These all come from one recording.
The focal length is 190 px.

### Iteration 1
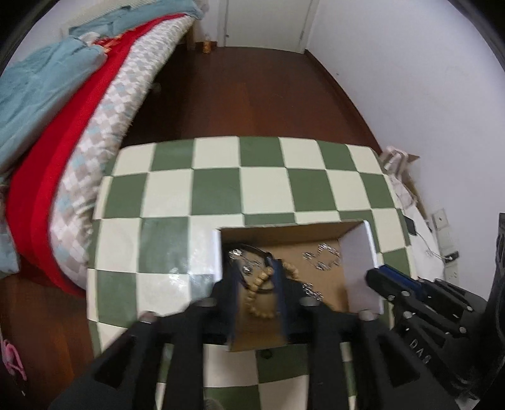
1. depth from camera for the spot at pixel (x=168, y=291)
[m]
Depth: 0.213 m.
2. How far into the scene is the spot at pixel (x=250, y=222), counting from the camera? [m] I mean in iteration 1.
The camera is 0.262 m from the spot at pixel (x=250, y=222).

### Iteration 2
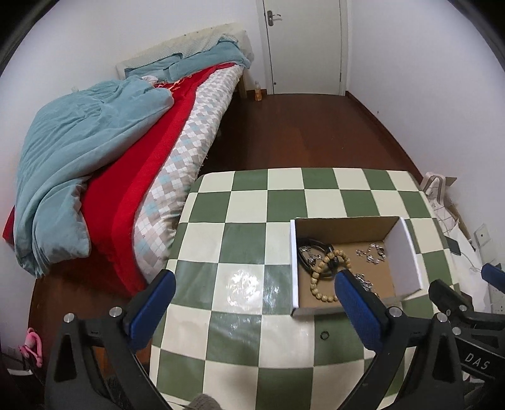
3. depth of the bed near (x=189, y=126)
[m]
It's about 0.588 m away.

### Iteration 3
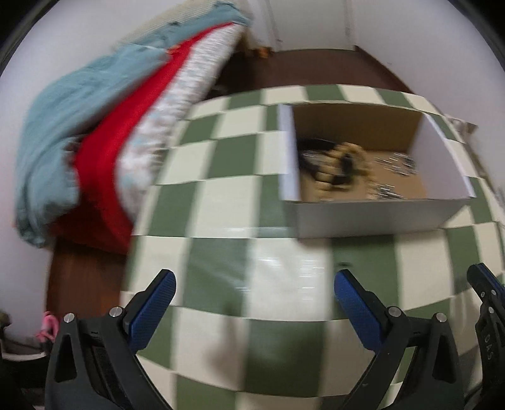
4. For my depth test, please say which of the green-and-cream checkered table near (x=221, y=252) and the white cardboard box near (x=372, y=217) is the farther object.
The green-and-cream checkered table is more distant.
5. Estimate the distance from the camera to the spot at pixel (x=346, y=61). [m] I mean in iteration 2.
1.433 m from the camera.
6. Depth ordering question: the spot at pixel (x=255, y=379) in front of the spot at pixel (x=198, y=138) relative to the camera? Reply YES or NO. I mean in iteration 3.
YES.
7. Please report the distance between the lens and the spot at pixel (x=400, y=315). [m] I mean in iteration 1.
0.087 m from the camera.
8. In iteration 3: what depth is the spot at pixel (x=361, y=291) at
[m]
Around 0.081 m.
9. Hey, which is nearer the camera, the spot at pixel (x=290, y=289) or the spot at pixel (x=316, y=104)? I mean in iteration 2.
The nearer one is the spot at pixel (x=290, y=289).
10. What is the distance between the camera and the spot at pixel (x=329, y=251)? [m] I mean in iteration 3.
Depth: 0.168 m.
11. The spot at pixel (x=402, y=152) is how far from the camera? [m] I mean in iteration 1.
0.574 m or so.
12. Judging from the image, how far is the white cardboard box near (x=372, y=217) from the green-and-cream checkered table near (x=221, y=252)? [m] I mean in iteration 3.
It comes to 0.144 m.
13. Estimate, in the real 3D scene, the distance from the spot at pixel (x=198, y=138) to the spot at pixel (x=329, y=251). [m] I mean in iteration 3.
~0.256 m
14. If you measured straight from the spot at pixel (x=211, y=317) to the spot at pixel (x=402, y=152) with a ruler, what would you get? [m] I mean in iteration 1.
About 0.838 m, straight-line.
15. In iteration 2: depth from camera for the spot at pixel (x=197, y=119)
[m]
The camera is 0.625 m from the spot at pixel (x=197, y=119).
